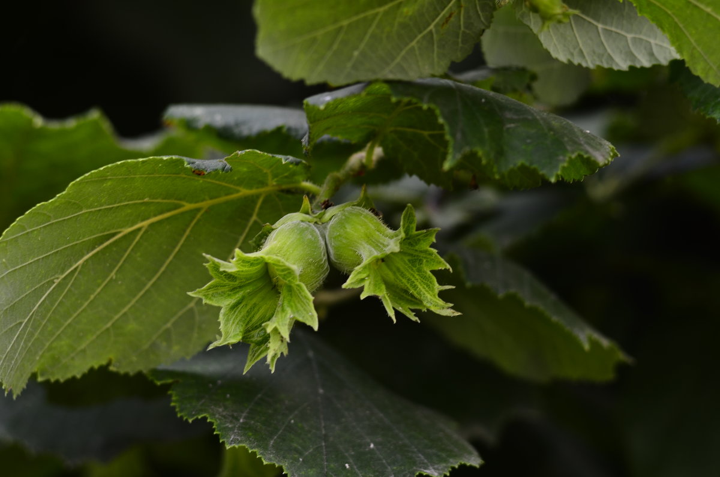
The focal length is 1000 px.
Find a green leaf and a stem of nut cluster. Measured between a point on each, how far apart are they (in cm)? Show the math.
Green leaf: pixel (458, 132), depth: about 22.6 cm
Stem of nut cluster: pixel (342, 176), depth: about 26.6 cm
Difference across the image: about 2.8 cm
Depth difference = 26.6 - 22.6 = 4.0 cm
Distance = sqrt(difference across the image^2 + depth difference^2) = sqrt(2.8^2 + 4.0^2) = 4.9 cm
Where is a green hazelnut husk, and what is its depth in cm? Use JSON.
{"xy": [267, 289], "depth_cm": 22.6}
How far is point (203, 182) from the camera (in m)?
0.250
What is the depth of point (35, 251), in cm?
23.9
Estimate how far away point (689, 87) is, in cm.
26.3
